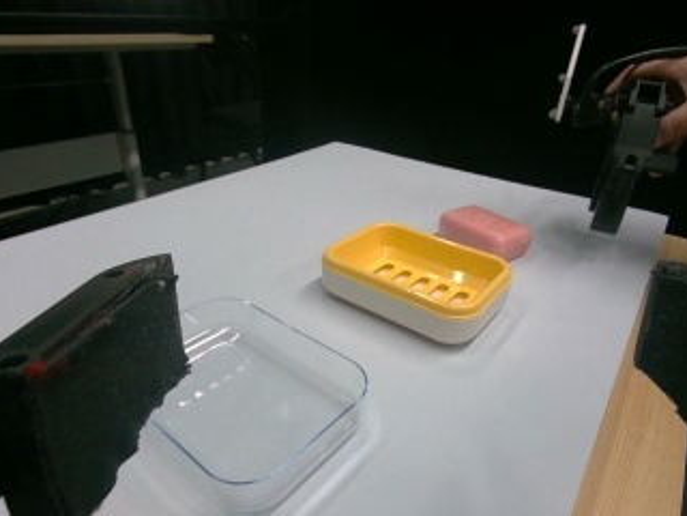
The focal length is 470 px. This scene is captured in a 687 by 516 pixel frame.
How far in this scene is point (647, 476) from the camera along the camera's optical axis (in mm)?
233

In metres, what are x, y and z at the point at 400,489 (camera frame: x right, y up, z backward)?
(0.027, -0.111, -0.222)

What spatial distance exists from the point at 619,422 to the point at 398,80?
3.178ft

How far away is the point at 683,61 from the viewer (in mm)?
380

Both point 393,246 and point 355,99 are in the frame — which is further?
point 355,99

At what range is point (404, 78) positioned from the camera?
1.068 m

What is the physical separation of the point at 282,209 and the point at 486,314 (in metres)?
0.287

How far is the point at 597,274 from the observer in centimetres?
41.3

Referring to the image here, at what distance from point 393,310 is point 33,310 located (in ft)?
0.864

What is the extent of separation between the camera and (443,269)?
0.383 meters

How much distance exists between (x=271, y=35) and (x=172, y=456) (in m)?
1.481

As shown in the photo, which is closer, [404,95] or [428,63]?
[428,63]

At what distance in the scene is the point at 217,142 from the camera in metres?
2.630

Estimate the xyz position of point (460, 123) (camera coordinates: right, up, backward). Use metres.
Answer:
(0.251, 0.287, -0.984)

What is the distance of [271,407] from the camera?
0.267 meters

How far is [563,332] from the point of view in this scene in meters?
0.334

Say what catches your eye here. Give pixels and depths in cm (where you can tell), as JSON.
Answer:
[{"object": "soap", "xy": [484, 228], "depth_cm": 42.3}, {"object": "clear tray", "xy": [256, 392]}, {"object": "yellow dish", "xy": [419, 278]}]

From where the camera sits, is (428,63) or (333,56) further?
(333,56)
